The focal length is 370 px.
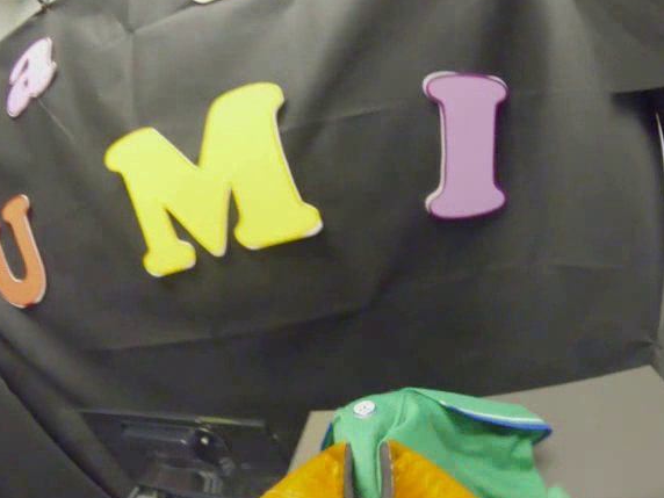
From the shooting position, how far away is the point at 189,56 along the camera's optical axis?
556 millimetres

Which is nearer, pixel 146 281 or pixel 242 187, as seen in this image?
pixel 242 187

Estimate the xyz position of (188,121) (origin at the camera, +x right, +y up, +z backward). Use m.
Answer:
(-0.255, 0.263, -0.589)

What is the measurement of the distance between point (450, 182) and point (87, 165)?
2.309 ft

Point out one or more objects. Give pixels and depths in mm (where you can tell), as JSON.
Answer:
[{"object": "grey table", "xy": [641, 478], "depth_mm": 136}, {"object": "green shirt", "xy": [484, 449]}]

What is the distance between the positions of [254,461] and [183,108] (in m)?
0.642

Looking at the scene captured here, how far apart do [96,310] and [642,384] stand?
0.963m

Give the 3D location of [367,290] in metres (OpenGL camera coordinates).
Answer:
(0.063, -0.085, -0.662)

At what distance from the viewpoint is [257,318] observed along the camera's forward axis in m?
0.695

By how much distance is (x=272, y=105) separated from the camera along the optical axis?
0.570 meters

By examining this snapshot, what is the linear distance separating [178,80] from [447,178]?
0.519 m

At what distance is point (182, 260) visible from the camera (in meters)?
0.666

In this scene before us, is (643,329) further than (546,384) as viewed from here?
No

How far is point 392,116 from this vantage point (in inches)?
22.18

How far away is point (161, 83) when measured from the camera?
57.3cm

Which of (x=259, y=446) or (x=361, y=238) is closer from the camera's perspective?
(x=259, y=446)

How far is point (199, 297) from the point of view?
0.691m

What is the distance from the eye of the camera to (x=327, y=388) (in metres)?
0.737
